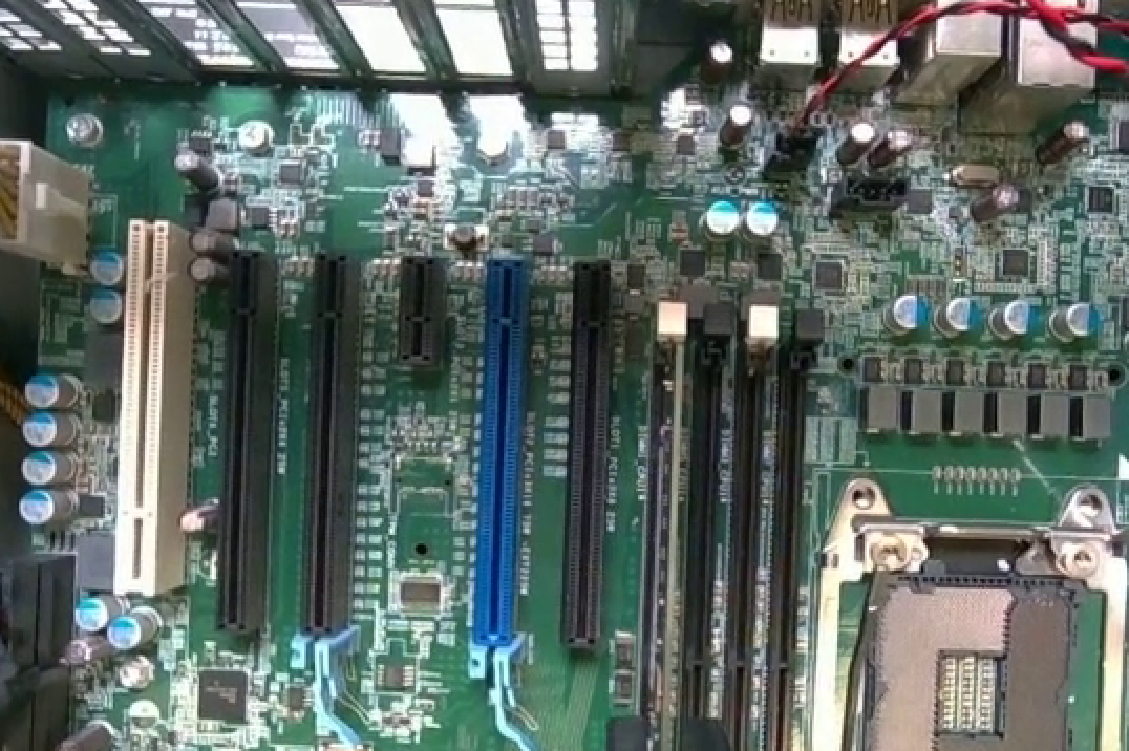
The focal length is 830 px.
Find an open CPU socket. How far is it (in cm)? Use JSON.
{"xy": [974, 676], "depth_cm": 20.0}
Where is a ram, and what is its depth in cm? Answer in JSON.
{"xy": [662, 552], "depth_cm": 20.1}
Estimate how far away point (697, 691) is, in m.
0.199
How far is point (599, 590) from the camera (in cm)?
19.9
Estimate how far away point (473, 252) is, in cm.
20.2
